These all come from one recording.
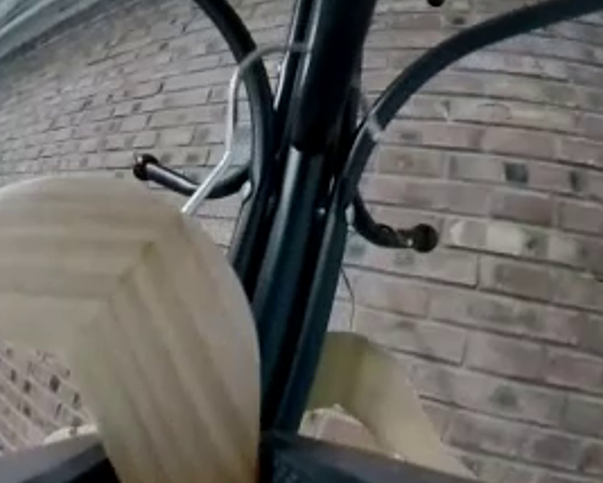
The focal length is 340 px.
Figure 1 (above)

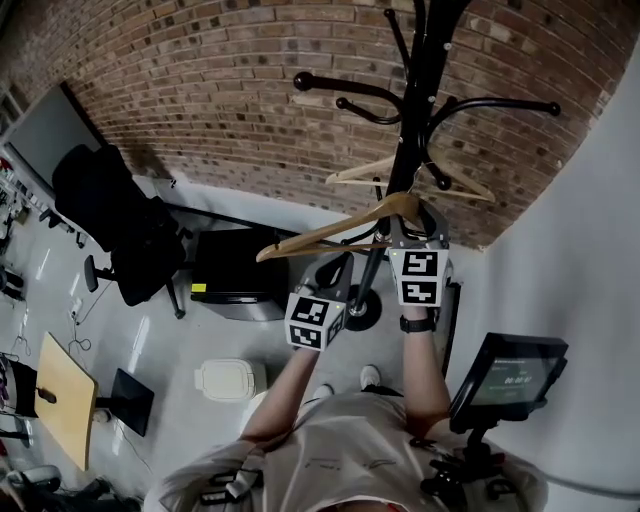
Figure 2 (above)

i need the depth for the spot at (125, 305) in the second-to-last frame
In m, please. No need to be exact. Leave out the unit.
0.08
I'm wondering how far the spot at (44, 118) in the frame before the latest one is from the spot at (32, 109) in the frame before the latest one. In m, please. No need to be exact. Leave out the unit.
0.17
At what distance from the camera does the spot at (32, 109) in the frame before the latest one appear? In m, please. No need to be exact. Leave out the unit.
1.10
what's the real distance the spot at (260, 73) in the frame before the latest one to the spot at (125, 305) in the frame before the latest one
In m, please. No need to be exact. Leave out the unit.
0.16
